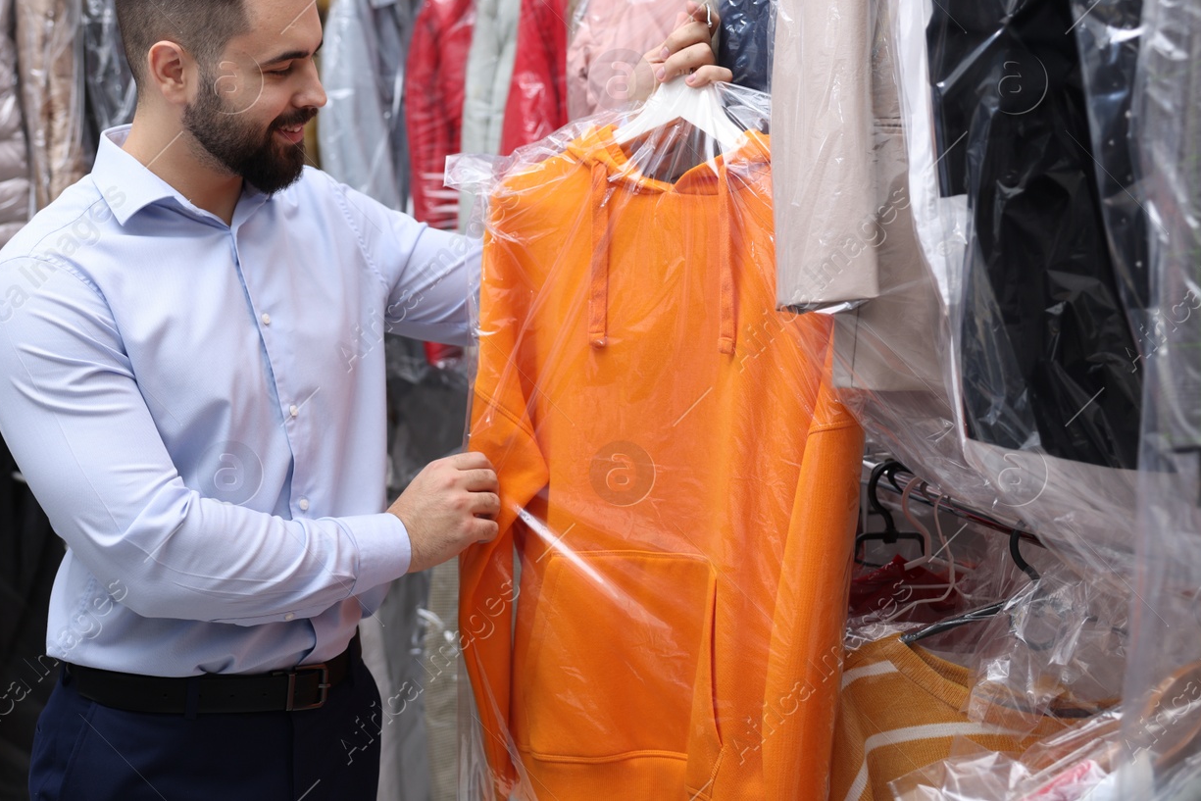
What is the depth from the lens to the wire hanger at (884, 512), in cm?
130.2
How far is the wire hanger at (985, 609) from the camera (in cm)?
109.8
